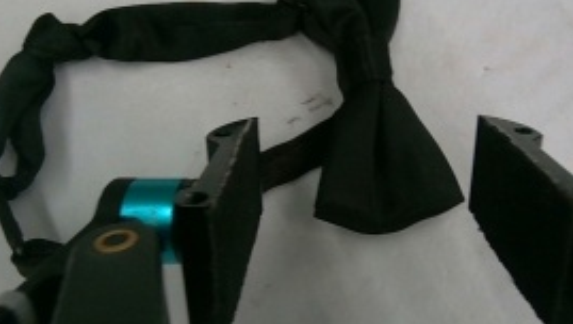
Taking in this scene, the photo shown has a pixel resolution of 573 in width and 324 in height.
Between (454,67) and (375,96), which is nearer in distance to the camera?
(375,96)

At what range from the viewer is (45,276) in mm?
70

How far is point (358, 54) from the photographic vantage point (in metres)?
0.13

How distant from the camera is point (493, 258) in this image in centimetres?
12.7

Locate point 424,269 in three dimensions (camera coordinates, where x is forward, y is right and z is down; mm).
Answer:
(126, 38, 29)

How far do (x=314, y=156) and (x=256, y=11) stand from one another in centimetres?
4.9

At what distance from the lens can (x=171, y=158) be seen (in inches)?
5.33

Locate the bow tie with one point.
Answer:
(369, 109)

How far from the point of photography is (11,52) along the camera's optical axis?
14.7cm

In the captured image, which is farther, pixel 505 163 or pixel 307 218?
pixel 307 218

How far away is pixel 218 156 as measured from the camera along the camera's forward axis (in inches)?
3.39

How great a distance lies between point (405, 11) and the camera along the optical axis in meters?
0.15

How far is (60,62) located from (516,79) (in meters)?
0.14

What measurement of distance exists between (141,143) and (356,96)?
0.208 ft

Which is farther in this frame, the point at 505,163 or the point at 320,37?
the point at 320,37

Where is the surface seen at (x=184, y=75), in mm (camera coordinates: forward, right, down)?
(145, -31, -27)

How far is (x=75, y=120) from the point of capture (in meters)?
0.14

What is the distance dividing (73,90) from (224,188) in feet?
0.29
